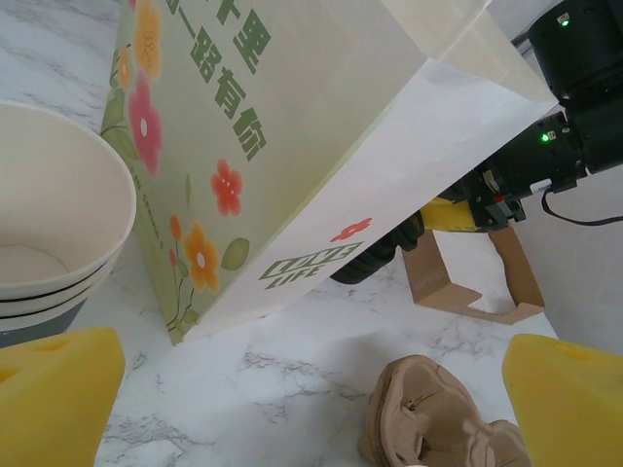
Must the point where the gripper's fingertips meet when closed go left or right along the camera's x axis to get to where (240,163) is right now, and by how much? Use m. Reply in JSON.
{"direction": "left", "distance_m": 0.033}

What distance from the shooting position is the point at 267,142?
0.530 ft

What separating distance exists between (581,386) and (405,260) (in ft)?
1.42

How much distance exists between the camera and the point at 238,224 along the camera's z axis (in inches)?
7.50

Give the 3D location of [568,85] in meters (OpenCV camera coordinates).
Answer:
(0.195, -0.111, 0.284)

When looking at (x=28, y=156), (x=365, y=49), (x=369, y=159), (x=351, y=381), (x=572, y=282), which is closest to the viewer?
(x=365, y=49)

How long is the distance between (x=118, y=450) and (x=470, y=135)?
0.27 m

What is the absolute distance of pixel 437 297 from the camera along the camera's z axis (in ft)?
1.50

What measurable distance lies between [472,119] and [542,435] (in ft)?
0.36

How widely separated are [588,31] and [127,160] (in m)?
0.36

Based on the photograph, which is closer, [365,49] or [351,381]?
[365,49]

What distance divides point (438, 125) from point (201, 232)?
0.14 meters

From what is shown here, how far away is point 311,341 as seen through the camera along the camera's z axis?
0.36 m

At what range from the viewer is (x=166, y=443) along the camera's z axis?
0.825 feet

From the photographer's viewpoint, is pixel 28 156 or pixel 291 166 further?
pixel 28 156

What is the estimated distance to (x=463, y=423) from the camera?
0.34 meters

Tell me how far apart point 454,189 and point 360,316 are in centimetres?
17.1

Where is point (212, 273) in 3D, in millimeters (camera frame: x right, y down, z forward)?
(-56, 24, 220)

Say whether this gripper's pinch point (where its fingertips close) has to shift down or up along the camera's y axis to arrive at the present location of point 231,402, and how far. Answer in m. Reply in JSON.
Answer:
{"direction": "down", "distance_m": 0.100}

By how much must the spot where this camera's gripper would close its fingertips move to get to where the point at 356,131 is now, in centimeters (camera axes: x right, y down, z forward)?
(1.5, -6.3, 3.1)

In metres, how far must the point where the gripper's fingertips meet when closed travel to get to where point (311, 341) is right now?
0.27

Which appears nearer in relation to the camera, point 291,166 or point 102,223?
point 291,166

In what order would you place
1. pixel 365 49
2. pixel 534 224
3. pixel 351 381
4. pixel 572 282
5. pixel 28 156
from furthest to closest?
1. pixel 534 224
2. pixel 572 282
3. pixel 351 381
4. pixel 28 156
5. pixel 365 49

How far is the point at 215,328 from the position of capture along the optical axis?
292 mm

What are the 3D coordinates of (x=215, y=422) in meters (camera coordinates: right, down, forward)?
(-0.069, 0.138, 0.274)

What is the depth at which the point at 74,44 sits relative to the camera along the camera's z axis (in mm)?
385

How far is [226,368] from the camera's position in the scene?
29.9 centimetres
